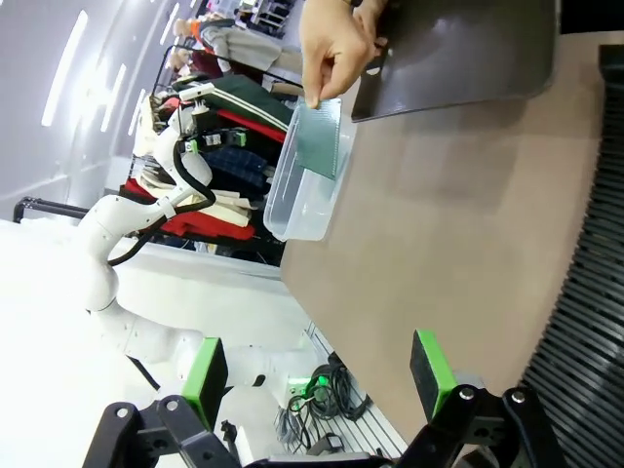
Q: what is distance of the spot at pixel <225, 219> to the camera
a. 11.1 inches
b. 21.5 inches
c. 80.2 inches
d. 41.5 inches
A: c. 80.2 inches
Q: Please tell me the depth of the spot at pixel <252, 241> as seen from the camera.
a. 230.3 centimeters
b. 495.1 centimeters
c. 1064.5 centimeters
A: a. 230.3 centimeters
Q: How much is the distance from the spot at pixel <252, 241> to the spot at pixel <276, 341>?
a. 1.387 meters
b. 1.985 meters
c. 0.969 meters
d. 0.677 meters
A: d. 0.677 meters
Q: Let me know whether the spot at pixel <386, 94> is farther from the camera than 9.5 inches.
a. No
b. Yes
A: b. Yes
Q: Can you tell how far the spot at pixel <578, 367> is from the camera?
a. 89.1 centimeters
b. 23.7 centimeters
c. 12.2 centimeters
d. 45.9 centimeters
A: b. 23.7 centimeters
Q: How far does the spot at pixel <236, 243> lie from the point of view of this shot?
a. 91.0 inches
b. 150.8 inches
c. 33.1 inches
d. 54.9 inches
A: a. 91.0 inches
